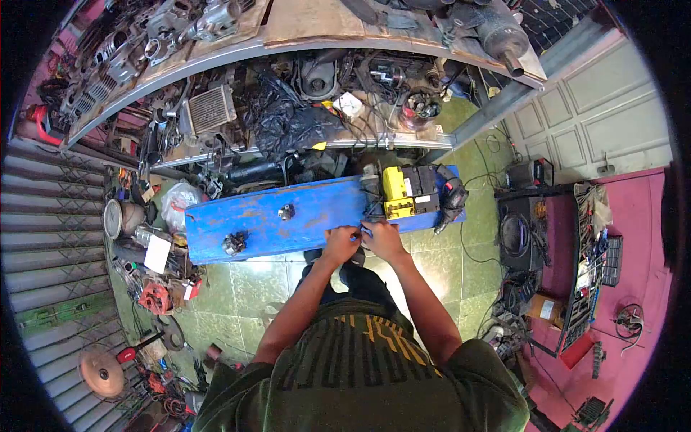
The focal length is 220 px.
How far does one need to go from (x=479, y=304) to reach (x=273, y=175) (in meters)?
1.70

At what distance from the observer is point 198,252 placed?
2.796 feet

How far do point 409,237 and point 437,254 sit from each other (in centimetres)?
25.1

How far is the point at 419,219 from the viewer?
83.9 cm

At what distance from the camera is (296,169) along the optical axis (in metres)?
1.19

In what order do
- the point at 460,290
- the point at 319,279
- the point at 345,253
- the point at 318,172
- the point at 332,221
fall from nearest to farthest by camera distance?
the point at 319,279 < the point at 345,253 < the point at 332,221 < the point at 318,172 < the point at 460,290

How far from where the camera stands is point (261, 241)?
0.88 m

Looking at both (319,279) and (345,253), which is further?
(345,253)

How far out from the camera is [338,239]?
0.53 meters

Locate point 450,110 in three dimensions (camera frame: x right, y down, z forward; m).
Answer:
(0.848, -0.815, 1.400)

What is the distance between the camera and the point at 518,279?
1.16 m

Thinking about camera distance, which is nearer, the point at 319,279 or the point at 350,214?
the point at 319,279

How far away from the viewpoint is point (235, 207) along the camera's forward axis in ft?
2.85

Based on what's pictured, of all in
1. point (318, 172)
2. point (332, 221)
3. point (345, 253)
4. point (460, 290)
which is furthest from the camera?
point (460, 290)

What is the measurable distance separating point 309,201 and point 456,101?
1407 millimetres

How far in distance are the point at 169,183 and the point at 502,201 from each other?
8.023 ft

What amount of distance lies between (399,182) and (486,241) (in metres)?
1.11

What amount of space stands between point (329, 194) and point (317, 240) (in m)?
0.19

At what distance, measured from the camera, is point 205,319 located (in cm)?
129.7

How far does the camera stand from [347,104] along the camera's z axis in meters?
0.81

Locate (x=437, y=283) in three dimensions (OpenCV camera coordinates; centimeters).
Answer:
(66.6, 45.1, 135.3)

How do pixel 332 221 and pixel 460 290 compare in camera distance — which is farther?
pixel 460 290

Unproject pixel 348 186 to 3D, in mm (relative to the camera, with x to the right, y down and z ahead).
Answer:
(37, -122, 880)
